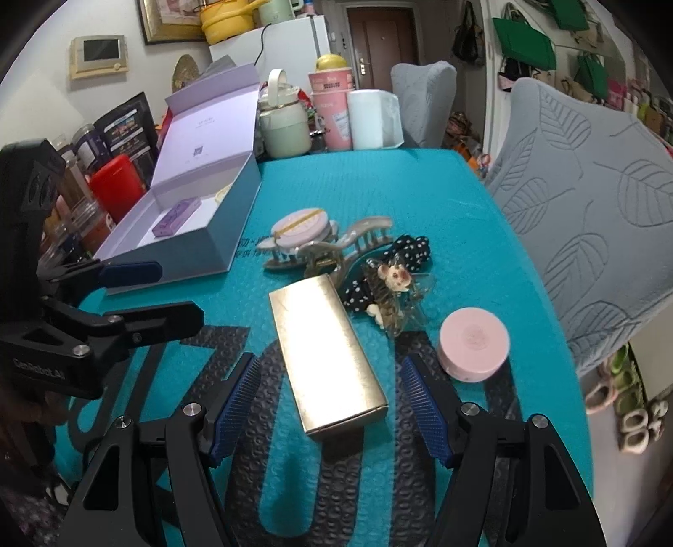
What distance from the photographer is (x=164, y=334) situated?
0.324 feet

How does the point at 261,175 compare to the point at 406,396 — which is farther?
the point at 261,175

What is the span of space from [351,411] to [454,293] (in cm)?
13.4

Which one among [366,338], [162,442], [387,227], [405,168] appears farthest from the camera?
[405,168]

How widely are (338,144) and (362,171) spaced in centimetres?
14.1

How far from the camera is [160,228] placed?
1.091 feet

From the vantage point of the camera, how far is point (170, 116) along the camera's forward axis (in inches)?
16.39

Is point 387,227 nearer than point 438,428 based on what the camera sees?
No

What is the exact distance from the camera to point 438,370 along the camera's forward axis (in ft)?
0.520

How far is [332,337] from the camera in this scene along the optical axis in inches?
5.74

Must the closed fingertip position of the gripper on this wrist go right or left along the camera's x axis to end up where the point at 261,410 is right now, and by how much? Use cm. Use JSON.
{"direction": "left", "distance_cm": 4.8}

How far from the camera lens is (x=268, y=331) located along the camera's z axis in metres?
0.200

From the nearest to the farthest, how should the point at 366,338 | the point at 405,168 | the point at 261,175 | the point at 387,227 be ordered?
the point at 366,338 < the point at 387,227 < the point at 405,168 < the point at 261,175

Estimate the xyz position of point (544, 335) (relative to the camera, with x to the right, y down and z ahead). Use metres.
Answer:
(0.167, 0.038, 0.150)

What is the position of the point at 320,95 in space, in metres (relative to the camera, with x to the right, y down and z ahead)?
(-0.020, -0.350, 0.379)

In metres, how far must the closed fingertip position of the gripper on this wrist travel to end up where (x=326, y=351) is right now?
0.012

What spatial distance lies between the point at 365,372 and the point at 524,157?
1.401 feet

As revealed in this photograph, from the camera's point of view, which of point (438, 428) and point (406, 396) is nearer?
point (438, 428)

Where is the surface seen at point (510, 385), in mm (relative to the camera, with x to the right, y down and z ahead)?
(121, 66, 136)

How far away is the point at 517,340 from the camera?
0.509 ft

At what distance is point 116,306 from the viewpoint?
0.255m

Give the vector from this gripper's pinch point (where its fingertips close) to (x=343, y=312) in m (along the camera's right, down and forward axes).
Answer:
(0.006, -0.021, 0.029)

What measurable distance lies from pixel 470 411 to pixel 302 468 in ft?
0.354

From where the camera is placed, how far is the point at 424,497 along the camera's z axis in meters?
0.102

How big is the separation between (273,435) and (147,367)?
0.464ft

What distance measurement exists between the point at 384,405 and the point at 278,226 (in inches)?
6.78

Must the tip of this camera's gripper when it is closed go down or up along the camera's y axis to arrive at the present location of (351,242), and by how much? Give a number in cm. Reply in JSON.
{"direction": "up", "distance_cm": 7.3}
